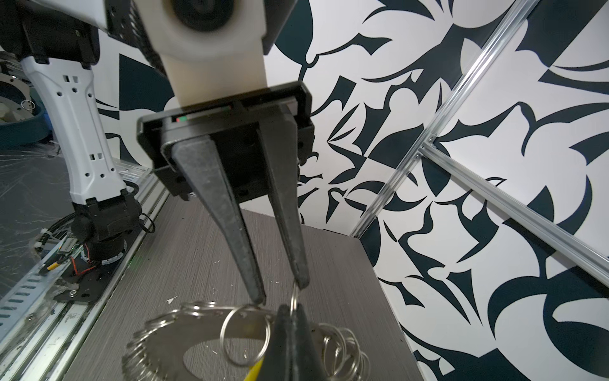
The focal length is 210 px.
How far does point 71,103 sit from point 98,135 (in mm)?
51

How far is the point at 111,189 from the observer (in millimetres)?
366

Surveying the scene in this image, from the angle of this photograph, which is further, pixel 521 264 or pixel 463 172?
pixel 463 172

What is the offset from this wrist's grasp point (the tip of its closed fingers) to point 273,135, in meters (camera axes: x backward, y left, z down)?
(-0.017, 0.008, -0.078)

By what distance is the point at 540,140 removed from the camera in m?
0.464

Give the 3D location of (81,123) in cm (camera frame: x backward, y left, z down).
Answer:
(-31.9, 31.3, -9.8)

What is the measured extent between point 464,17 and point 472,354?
77.7cm

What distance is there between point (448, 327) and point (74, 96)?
0.866 meters

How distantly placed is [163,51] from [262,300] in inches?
3.70

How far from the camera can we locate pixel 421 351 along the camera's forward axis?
1.886 ft

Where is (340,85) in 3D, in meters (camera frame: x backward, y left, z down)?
(-0.616, -0.144, -0.292)

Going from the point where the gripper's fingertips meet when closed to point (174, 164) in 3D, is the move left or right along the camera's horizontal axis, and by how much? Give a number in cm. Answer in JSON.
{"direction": "left", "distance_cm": 6.2}

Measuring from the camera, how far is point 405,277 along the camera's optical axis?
2.223 feet

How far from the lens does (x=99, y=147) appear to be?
345mm

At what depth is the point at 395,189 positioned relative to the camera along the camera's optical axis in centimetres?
80.8

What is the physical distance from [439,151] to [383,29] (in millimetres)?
365

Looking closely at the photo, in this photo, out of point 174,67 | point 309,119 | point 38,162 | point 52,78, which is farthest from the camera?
point 38,162

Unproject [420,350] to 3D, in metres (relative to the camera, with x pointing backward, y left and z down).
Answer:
(-0.577, -0.352, 0.401)

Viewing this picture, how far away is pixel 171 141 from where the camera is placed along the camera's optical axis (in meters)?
0.106

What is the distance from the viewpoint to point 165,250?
505 millimetres

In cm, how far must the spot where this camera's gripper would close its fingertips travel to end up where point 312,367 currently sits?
3.4

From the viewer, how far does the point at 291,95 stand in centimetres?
13.1

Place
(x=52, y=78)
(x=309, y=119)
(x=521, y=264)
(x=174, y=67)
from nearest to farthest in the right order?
1. (x=174, y=67)
2. (x=309, y=119)
3. (x=52, y=78)
4. (x=521, y=264)

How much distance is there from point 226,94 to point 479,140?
0.719m

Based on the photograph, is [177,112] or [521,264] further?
[521,264]

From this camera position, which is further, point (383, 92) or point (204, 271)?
point (383, 92)

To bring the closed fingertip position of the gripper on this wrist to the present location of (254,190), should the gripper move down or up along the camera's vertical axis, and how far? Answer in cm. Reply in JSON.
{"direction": "up", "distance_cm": 5.2}
